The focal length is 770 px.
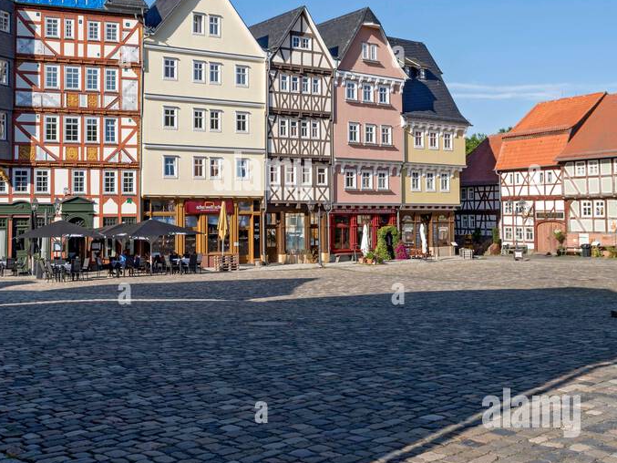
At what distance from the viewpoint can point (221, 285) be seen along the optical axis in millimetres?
27663

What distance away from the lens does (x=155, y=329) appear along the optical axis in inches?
585

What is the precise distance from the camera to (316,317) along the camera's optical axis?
17076 millimetres

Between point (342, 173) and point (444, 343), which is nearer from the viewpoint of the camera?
point (444, 343)

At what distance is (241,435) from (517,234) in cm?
5451

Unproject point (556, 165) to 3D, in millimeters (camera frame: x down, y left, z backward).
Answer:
(-4703, -17520, -55771)

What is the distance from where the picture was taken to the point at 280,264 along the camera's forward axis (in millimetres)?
42895

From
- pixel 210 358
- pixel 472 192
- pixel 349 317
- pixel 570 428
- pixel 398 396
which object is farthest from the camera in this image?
pixel 472 192

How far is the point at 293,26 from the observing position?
145ft

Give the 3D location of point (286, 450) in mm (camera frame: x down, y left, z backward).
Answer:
(1892, 194, -6694)

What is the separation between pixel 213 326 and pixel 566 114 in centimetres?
4855

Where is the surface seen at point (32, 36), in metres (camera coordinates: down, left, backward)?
(-9.60, 13.62, -37.12)

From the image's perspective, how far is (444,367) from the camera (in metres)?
10.8

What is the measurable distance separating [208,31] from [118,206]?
10.9m

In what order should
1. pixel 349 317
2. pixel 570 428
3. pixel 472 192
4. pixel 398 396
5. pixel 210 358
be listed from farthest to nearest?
pixel 472 192 → pixel 349 317 → pixel 210 358 → pixel 398 396 → pixel 570 428

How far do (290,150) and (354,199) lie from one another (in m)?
5.42

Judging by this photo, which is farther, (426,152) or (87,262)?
(426,152)

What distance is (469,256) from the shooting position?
51135mm

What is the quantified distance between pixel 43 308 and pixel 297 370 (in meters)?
10.5

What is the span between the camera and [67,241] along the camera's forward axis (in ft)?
125

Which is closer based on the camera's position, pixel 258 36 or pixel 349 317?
pixel 349 317

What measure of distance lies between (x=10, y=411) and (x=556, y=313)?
13.1m

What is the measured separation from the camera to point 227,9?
4238cm
